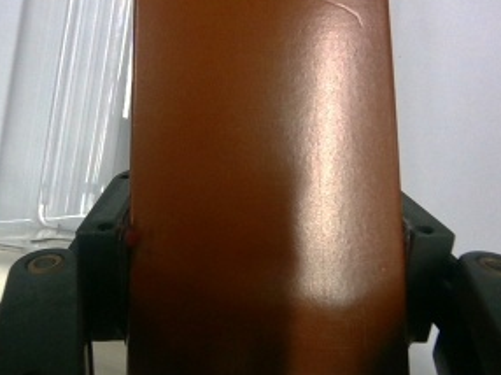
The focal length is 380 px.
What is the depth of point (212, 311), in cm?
7.6
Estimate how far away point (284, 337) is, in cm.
7.5
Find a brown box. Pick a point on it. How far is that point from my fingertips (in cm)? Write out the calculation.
Where the fingertips would meet: pixel (244, 209), depth: about 11.4 cm
Brown box: pixel (265, 149), depth: about 7.9 cm
Ahead = object depth - fingertip depth = 7.9 - 11.4 = -3.5 cm
Right of the fingertips: about 0.1 cm
Down from the fingertips: about -1.5 cm
Distance = sqrt(ahead^2 + right^2 + down^2) = sqrt((-3.5)^2 + 0.1^2 + (-1.5)^2) = 3.8 cm
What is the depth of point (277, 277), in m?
0.08
